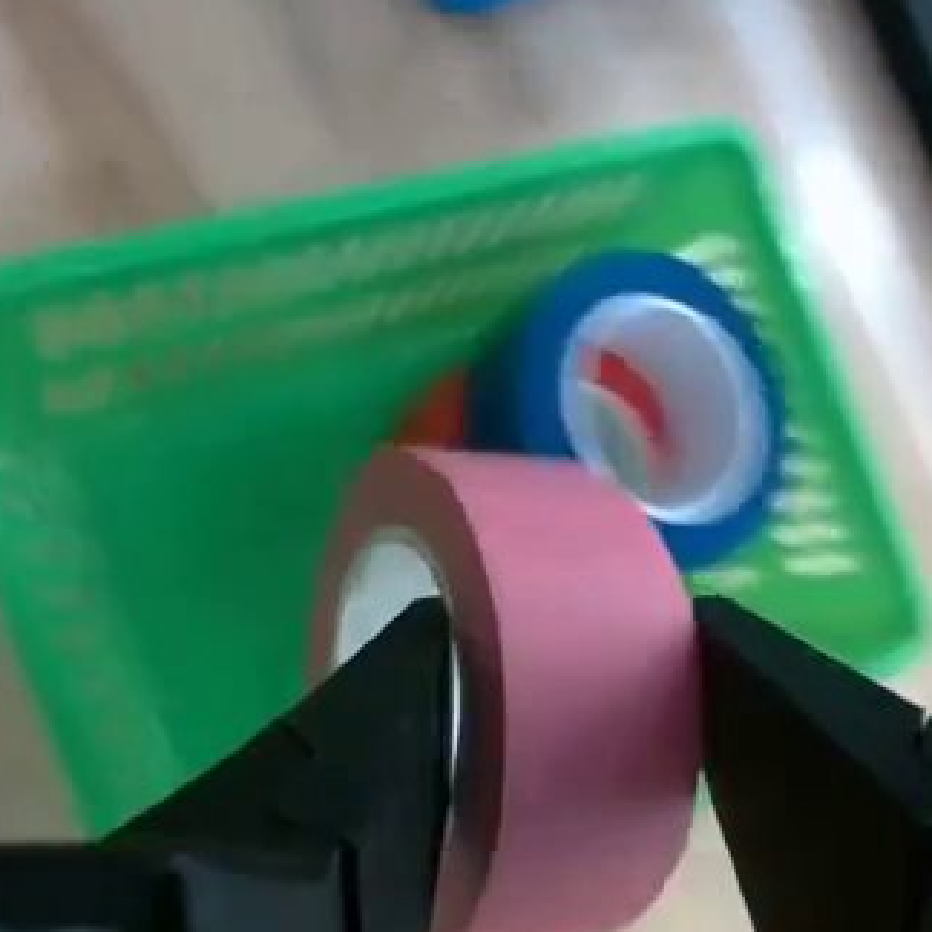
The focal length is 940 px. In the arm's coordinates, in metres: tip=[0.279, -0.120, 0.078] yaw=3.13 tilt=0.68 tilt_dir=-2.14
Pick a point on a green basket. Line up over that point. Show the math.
Green basket: at (110, 409)
Going straight down, the gripper lands at: (593, 647)
Gap right in the picture ~ -0.055 m
Gap up in the picture ~ 0.044 m
Picture right, in the arm's axes = (cos(yaw), sin(yaw)) = (cos(3.13), sin(3.13)) = (-1.000, 0.012)
Picture up, in the arm's axes = (-sin(yaw), cos(yaw)) = (-0.012, -1.000)
Move = gap right * picture right + gap up * picture up = -0.055 * (-1.000, 0.012) + 0.044 * (-0.012, -1.000) = (0.054, -0.045) m
New position = tip + move = (0.279, -0.120) + (0.054, -0.045) = (0.333, -0.165) m
Distance to move = sqrt(0.054**2 + (-0.045)**2) = 0.070 m
Lined up before moving (within 0.02 m)? 0.070 >= 0.02, so no
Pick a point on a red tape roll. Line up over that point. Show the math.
Red tape roll: at (553, 700)
Going straight down, the gripper lands at: (593, 647)
Gap right in the picture ~ -0.012 m
Gap up in the picture ~ -0.005 m
Picture right, in the arm's axes = (cos(yaw), sin(yaw)) = (cos(3.13), sin(3.13)) = (-1.000, 0.012)
Picture up, in the arm's axes = (-sin(yaw), cos(yaw)) = (-0.012, -1.000)
Move = gap right * picture right + gap up * picture up = -0.012 * (-1.000, 0.012) + (-0.005) * (-0.012, -1.000) = (0.012, 0.005) m
New position = tip + move = (0.279, -0.120) + (0.012, 0.005) = (0.291, -0.115) m
Distance to move = sqrt(0.012**2 + 0.005**2) = 0.013 m
Lined up before moving (within 0.02 m)? 0.013 < 0.02, so yes
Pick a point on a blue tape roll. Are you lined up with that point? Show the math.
Blue tape roll: at (640, 395)
Going straight down, the gripper lands at: (593, 647)
Gap right in the picture ~ 0.036 m
Gap up in the picture ~ 0.048 m
Picture right, in the arm's axes = (cos(yaw), sin(yaw)) = (cos(3.13), sin(3.13)) = (-1.000, 0.012)
Picture up, in the arm's axes = (-sin(yaw), cos(yaw)) = (-0.012, -1.000)
Move = gap right * picture right + gap up * picture up = 0.036 * (-1.000, 0.012) + 0.048 * (-0.012, -1.000) = (-0.037, -0.048) m
New position = tip + move = (0.279, -0.120) + (-0.037, -0.048) = (0.242, -0.168) m
Distance to move = sqrt((-0.037)**2 + (-0.048)**2) = 0.061 m
Lined up (within 0.02 m)? 0.061 >= 0.02, so no
